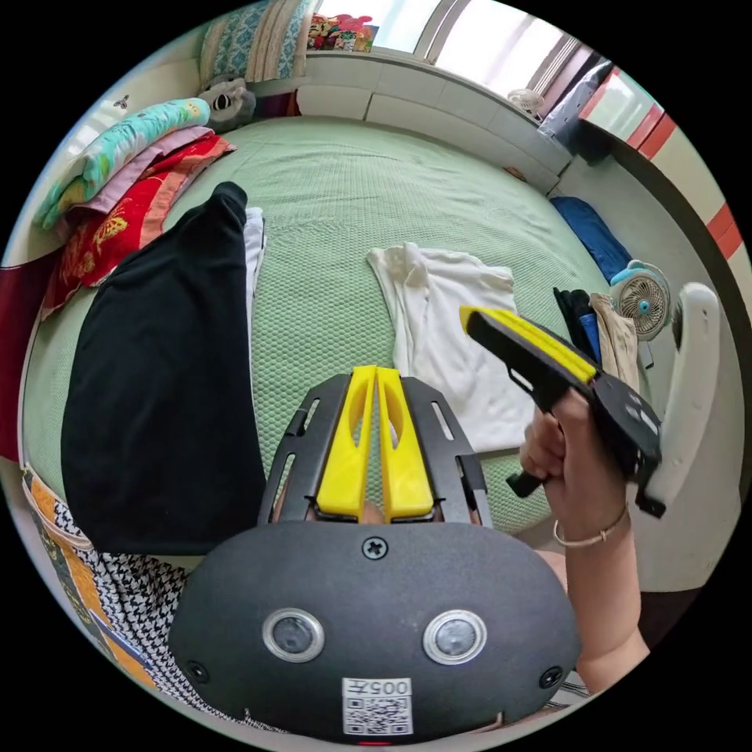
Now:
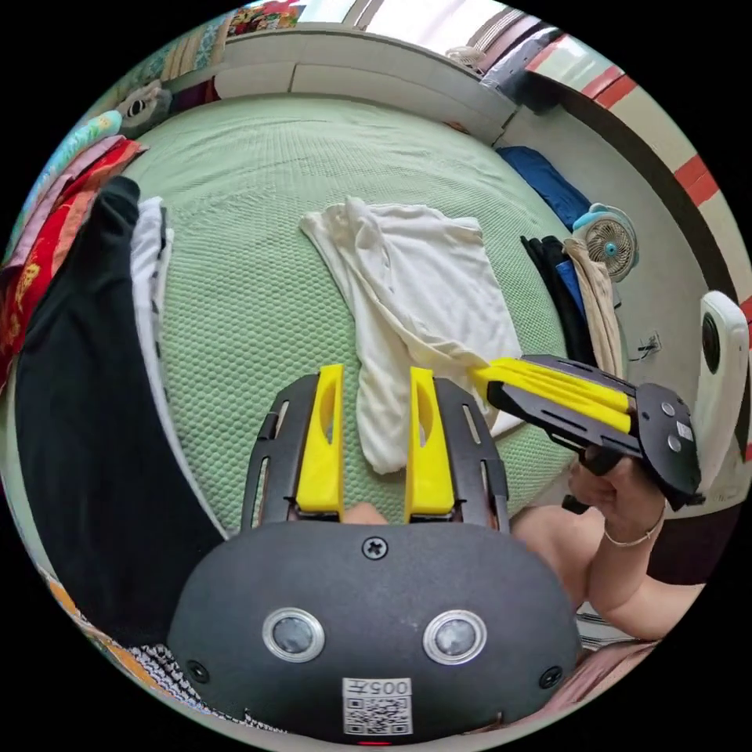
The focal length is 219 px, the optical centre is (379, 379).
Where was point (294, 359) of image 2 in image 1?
[346, 359]
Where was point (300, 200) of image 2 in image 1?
[368, 235]
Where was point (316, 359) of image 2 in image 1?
[361, 362]
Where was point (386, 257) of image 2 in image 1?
[427, 293]
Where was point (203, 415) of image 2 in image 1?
[270, 376]
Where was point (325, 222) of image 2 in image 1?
[386, 258]
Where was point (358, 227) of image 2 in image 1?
[410, 268]
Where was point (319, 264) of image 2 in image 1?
[377, 290]
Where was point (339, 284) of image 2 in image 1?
[389, 308]
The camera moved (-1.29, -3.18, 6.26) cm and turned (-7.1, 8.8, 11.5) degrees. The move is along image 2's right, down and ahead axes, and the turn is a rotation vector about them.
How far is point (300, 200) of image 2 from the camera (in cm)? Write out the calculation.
In image 1: (368, 235)
Lens distortion: too large to triangulate
Estimated depth ≈ 21.7 cm
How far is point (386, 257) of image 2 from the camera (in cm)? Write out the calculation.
In image 1: (427, 293)
Lens distortion: too large to triangulate
Estimated depth ≈ 22.7 cm
